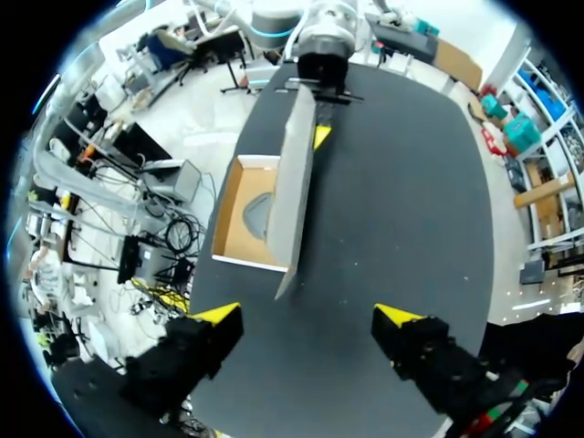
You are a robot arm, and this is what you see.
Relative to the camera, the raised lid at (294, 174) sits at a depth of 0.168 m.
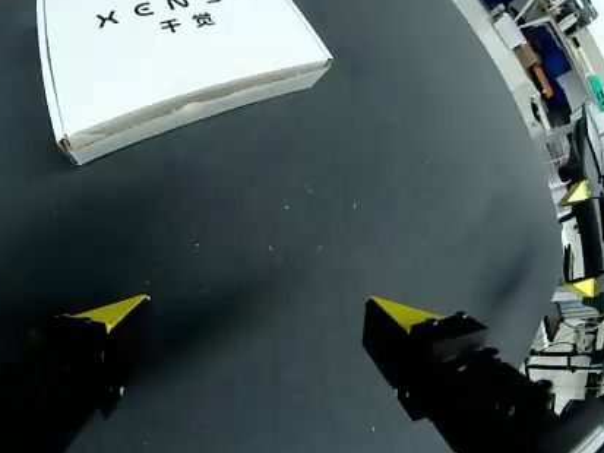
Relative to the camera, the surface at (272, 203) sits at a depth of 0.217 m.
